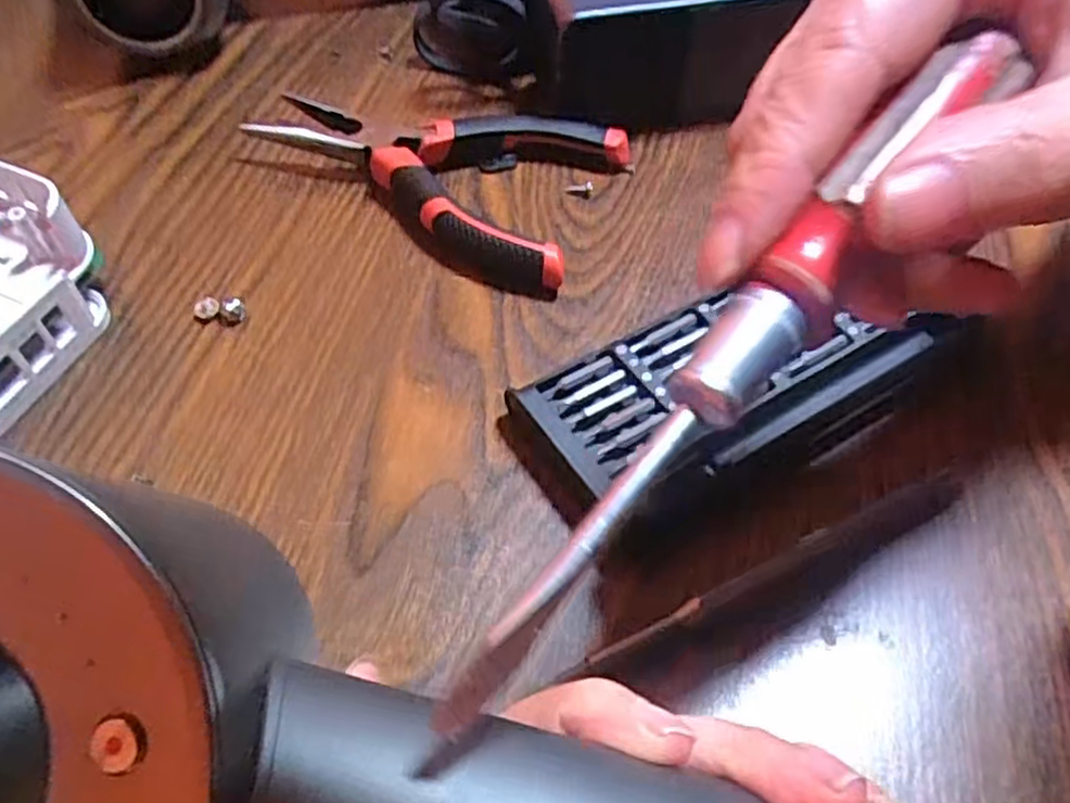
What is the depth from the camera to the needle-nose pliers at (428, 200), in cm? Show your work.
Opposite edges: (283, 97), (630, 161)
Actual size across the line of sight: about 14.5 cm
Apparent size = sqrt((630 - 283)^2 + (161 - 97)^2) = 353 px
Focal length: about 790 px
Distance from the camera = focal length * actual size / apparent size = 790 * 14.5 / 353 = 32.5 cm
